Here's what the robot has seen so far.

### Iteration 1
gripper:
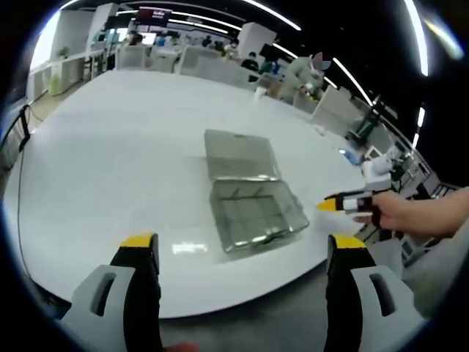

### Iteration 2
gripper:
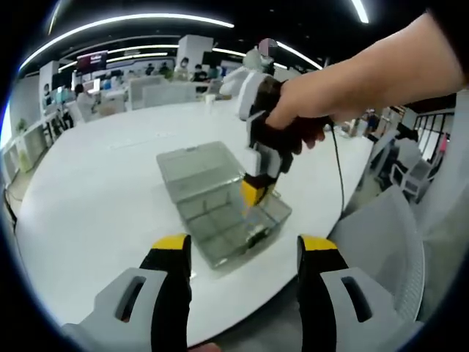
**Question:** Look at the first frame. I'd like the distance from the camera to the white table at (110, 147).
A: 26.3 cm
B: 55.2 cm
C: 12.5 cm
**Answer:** A: 26.3 cm

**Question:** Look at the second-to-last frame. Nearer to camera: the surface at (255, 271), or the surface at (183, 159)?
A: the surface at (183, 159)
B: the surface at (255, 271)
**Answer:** B: the surface at (255, 271)

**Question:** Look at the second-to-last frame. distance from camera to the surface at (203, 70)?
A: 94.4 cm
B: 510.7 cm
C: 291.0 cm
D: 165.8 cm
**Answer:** A: 94.4 cm

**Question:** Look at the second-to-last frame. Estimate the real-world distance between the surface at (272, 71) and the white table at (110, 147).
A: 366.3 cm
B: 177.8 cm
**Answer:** A: 366.3 cm

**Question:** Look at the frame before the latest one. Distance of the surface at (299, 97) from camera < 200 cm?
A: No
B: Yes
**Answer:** B: Yes

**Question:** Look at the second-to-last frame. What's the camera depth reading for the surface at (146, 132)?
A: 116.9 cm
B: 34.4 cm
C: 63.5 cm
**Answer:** B: 34.4 cm

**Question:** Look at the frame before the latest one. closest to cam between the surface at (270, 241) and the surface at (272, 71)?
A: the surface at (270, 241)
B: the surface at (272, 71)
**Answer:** A: the surface at (270, 241)

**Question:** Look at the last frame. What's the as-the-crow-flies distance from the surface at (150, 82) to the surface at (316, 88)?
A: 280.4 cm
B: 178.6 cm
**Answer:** B: 178.6 cm

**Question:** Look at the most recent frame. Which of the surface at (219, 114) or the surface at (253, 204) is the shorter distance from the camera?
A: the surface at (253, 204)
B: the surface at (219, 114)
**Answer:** A: the surface at (253, 204)

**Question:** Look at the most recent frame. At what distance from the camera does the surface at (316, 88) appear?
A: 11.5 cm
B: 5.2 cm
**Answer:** A: 11.5 cm

